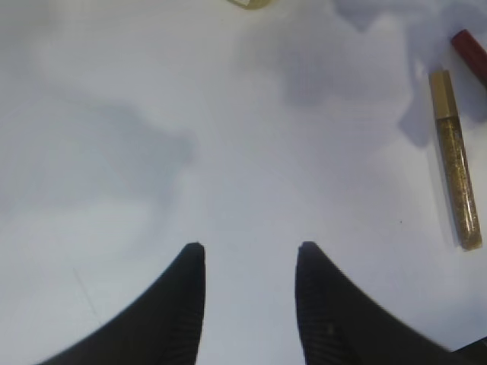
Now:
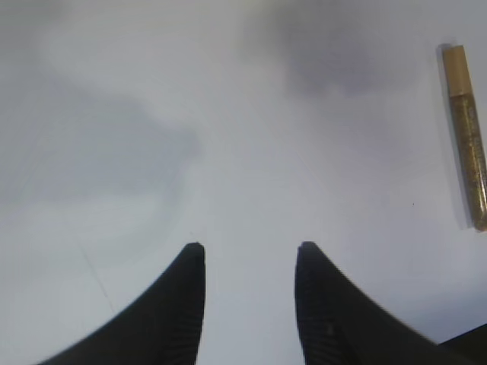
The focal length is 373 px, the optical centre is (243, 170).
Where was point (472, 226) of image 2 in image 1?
[459, 245]
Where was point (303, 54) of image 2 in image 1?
[294, 76]
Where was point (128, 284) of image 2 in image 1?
[118, 302]
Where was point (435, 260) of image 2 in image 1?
[423, 278]
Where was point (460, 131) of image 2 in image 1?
[446, 153]
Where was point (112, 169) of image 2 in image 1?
[105, 185]
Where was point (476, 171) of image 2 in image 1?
[462, 191]
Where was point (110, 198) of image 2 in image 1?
[102, 214]
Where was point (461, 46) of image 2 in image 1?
[447, 71]
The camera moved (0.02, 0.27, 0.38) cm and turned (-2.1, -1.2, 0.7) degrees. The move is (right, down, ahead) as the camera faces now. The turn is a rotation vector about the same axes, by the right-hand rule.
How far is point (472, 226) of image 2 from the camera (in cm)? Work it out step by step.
Match in image 1: (459, 245)
Lens distortion: small
Without the rotation = (459, 245) rotated by (2.1, 1.2, -0.7) degrees = (469, 229)
Shift in x = 469 - 472 = -3 px, too small to triangulate
Depth ≈ 27.1 cm
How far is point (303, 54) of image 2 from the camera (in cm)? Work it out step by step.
Match in image 1: (294, 76)
Lens distortion: small
Without the rotation = (294, 76) rotated by (2.1, 1.2, -0.7) degrees = (301, 60)
Shift in y = 60 - 54 = 6 px, too small to triangulate
Depth ≈ 24.7 cm
